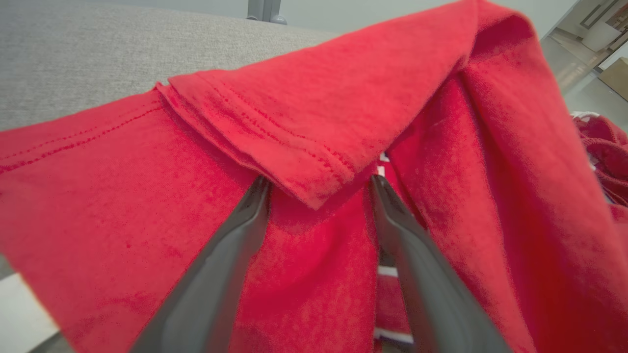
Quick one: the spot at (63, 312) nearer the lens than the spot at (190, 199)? Yes
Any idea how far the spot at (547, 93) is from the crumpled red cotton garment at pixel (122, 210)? Around 0.170m.
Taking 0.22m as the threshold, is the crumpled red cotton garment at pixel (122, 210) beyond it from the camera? No
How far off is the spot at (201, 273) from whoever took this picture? The spot at (201, 273) sits about 0.061m away.
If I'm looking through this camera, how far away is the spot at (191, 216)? Its depth is about 0.098m.
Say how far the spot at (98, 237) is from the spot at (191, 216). About 0.032m.
